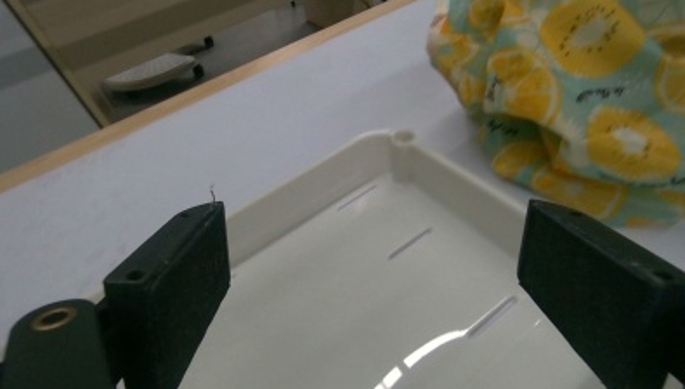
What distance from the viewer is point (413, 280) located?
0.718 ft

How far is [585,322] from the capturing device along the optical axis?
76mm

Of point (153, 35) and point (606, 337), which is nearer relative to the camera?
point (606, 337)

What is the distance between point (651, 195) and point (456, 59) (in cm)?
13.7

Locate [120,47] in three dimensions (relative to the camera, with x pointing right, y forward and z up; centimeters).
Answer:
(-74.7, 124.5, 49.3)

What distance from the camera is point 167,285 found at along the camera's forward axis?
6.7 centimetres

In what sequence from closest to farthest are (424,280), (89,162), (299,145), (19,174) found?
(424,280), (299,145), (89,162), (19,174)

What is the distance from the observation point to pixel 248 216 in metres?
0.24

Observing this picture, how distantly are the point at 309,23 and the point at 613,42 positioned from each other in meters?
2.11

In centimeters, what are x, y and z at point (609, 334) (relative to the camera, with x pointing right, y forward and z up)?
(5.0, 7.0, -2.6)

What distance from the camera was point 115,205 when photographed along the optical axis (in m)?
0.31

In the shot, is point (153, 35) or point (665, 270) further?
point (153, 35)

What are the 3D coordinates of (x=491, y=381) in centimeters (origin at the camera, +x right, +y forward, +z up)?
(7.0, 17.6, -8.7)

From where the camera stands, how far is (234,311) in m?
0.22

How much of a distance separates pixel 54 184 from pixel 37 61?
1098 mm

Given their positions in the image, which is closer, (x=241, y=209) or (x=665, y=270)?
(x=665, y=270)

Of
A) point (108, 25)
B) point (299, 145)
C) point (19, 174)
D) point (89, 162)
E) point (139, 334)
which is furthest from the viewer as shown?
point (108, 25)

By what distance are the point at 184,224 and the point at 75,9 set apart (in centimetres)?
141.7

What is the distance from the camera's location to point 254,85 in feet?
1.38

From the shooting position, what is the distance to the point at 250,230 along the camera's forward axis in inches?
9.56

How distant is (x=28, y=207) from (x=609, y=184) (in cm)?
45.2

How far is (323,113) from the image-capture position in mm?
359

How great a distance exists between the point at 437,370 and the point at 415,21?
1.356ft
